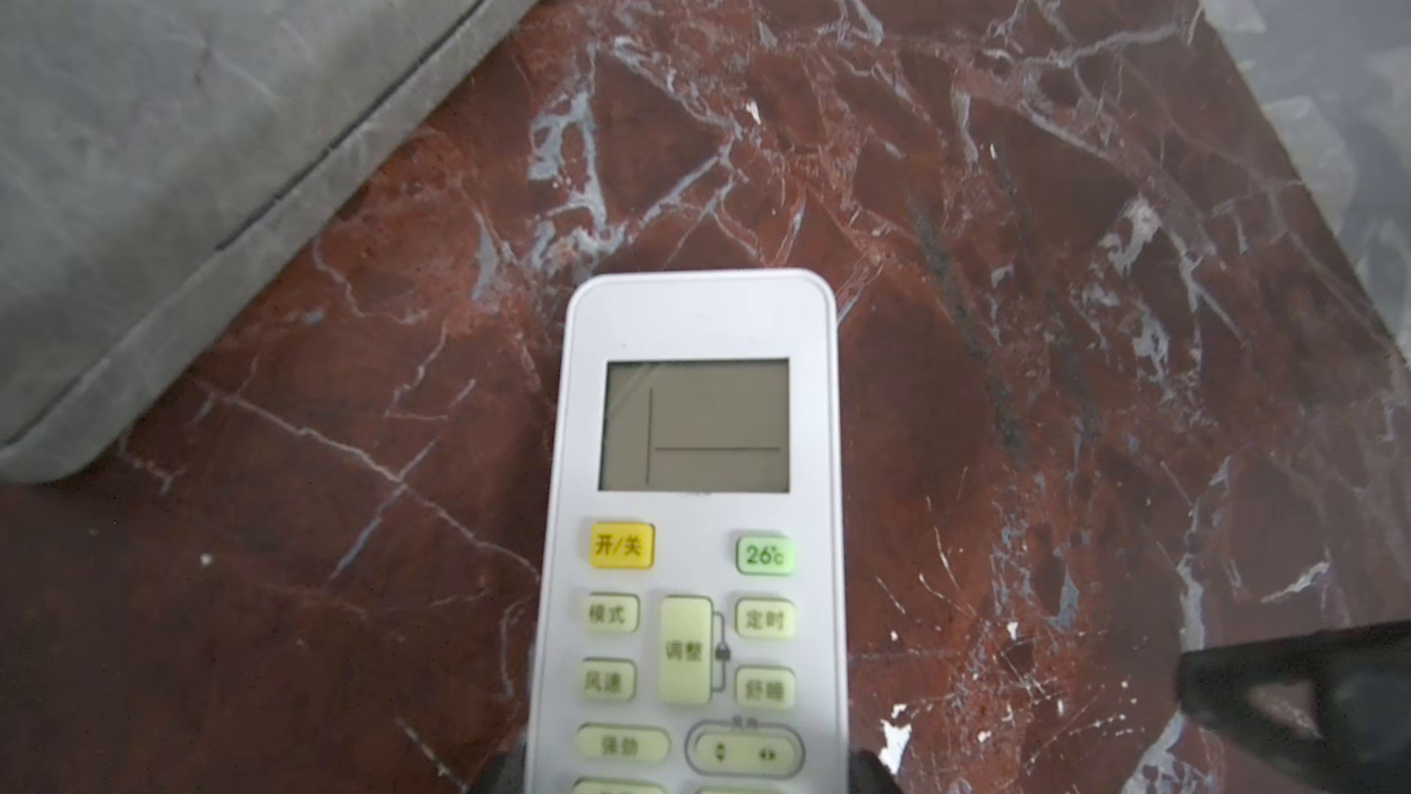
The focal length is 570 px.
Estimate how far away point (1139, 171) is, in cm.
25.0
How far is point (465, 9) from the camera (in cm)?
11.5
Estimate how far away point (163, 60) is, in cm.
7.9
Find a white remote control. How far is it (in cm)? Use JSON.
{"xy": [694, 575], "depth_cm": 9.8}
